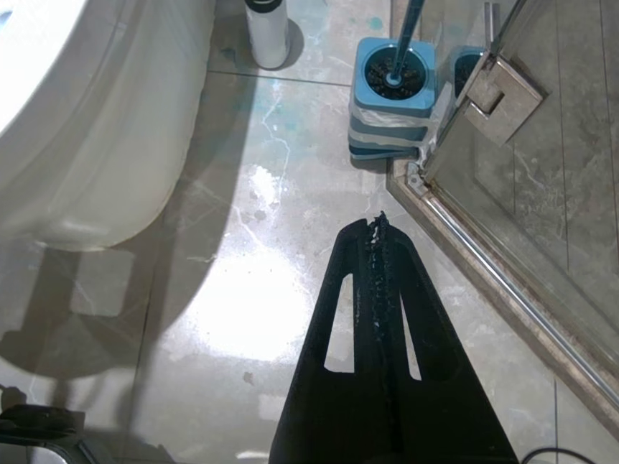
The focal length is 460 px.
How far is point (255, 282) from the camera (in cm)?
68.2
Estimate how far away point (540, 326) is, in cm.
64.2
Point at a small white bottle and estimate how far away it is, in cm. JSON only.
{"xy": [268, 22], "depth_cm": 65.8}
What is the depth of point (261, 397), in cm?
63.9
